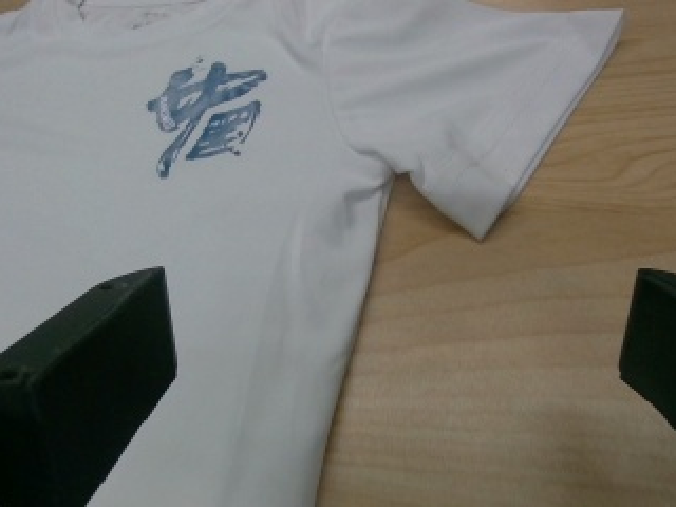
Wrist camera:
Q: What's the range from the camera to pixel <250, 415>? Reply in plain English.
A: Approximately 13.5 centimetres.
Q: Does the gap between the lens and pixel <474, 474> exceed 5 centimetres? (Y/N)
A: Y.
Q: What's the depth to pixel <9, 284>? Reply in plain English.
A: It's roughly 18.6 centimetres from the lens.
